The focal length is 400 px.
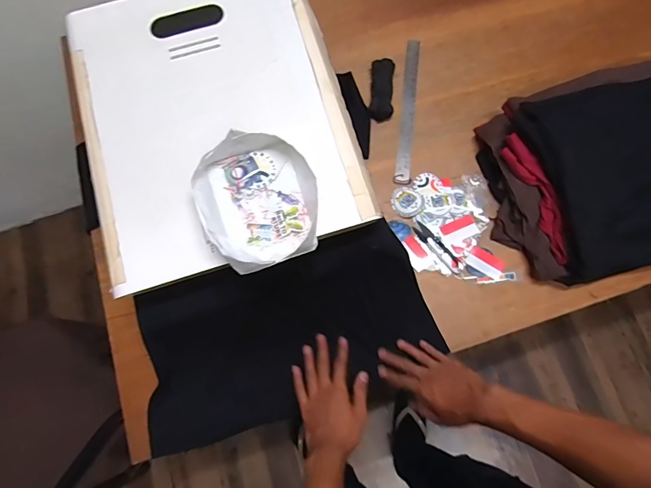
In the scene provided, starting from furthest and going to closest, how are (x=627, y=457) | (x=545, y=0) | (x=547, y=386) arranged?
(x=547, y=386) > (x=545, y=0) > (x=627, y=457)

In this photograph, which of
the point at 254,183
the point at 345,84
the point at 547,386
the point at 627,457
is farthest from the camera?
the point at 547,386

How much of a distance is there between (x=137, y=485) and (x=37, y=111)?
1.711m

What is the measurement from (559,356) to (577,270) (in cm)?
92.0

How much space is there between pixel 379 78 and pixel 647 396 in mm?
1440

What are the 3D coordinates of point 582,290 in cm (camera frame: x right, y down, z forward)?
(45.9, 8.3, 68.5)

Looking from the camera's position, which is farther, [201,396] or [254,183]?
[201,396]

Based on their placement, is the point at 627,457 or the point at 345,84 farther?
the point at 345,84

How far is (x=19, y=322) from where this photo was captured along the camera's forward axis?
160.4cm

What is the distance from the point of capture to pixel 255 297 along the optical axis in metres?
0.740

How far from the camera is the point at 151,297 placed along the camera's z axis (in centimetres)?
66.9

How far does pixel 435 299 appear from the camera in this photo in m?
0.708

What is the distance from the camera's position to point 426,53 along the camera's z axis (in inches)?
32.69

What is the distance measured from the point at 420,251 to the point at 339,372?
0.264 meters

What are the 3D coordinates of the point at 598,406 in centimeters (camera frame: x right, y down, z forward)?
(95.6, 56.8, 133.9)

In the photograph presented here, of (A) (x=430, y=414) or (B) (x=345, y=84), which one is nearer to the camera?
(A) (x=430, y=414)

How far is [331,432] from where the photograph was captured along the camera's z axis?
576 millimetres

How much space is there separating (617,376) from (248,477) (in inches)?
52.84

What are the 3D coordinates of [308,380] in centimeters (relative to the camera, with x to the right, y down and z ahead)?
(-2.6, 22.1, 64.5)

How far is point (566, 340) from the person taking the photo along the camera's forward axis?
1404 millimetres

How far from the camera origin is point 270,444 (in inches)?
54.67

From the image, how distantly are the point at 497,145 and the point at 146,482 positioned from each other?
4.934 feet

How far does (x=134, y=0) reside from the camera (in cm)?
69.7
